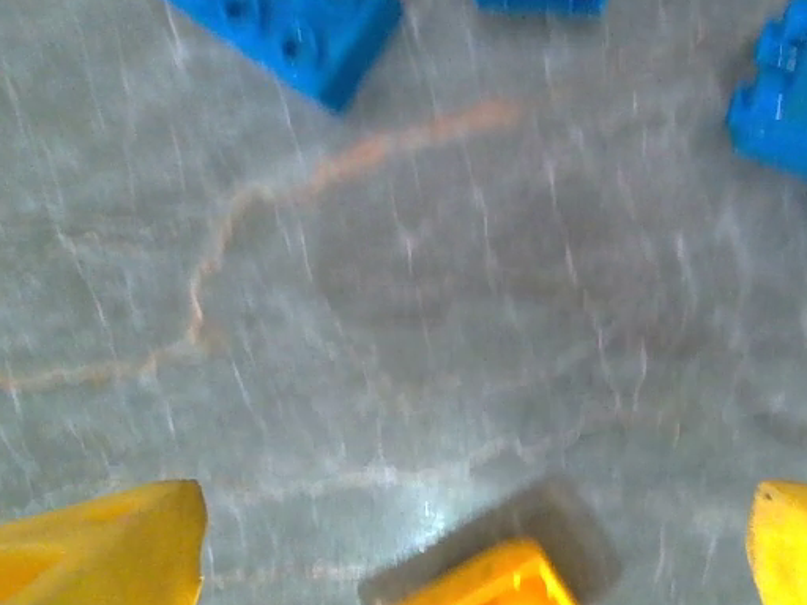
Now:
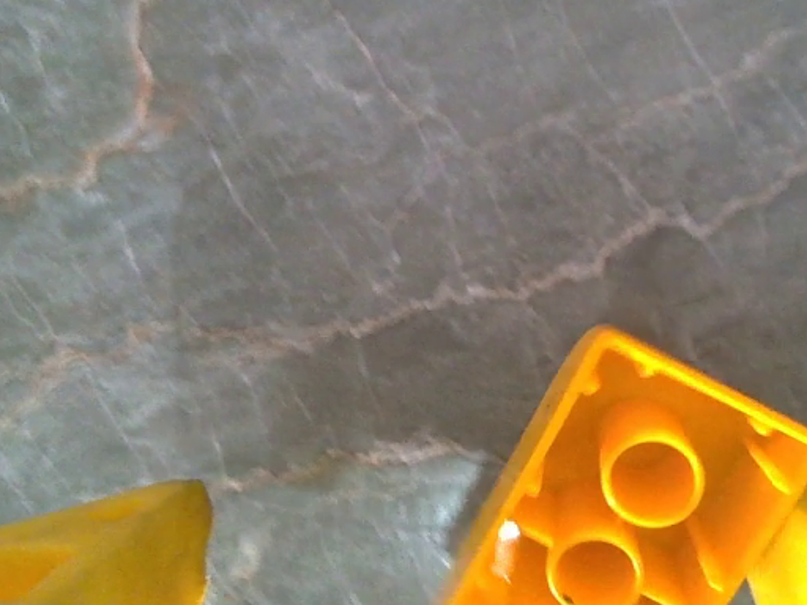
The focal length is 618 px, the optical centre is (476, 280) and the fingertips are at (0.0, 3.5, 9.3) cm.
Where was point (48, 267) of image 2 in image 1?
[112, 424]
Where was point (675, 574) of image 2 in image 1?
out of view
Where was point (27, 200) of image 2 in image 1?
[106, 379]
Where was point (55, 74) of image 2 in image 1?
[139, 303]
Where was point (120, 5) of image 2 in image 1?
[188, 269]
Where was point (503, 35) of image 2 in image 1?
[421, 328]
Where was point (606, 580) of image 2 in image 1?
out of view
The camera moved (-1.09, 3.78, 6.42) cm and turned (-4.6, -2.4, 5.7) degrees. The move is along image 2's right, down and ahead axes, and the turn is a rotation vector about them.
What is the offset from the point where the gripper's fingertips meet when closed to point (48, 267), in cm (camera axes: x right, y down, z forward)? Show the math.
Same point in image 1: (112, 424)
Lens distortion: small
Corrected for the turn = (112, 424) rotated by (4.6, 2.4, -5.7) degrees = (165, 403)
Shift in y = 403 - 267 = 136 px
Pixels from centre = 403 - 280 = 123 px
Depth = (focal length * move down - pixels from centre * move ahead) / shift = (618 * 3.78 - 123 * 6.42) / 136 = (2336.04 - 789.66) / 136 = 1546.38 / 136 = 11.4 cm
Right of the camera = (x - centre x) * depth / focal length = (48 - 476) * 11.4 / 618 = -7.9 cm
Down from the camera = (y - centre y) * depth / focal length = (267 - 280) * 11.4 / 618 = -0.2 cm
Offset = (right, down, depth) - fingertips = (-7.9, -0.2, 11.4) - (0.0, 3.5, 9.3) = (-7.9, -3.7, 2.1) cm
Between the fingers? no
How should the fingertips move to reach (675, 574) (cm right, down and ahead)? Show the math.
Same point in image 1: out of view, so can't triangulate
Depth by eye ≈ 8.9 cm
Right of the camera = (x - centre x) * depth / focal length = (675 - 476) * 8.9 / 618 = 2.9 cm
Down from the camera = (y - centre y) * depth / focal length = (574 - 280) * 8.9 / 618 = 4.2 cm
Offset = (right, down, depth) - fingertips = (2.9, 4.2, 8.9) - (0.0, 3.5, 9.3) = (2.9, 0.7, -0.4) cm
Between the fingers? maybe
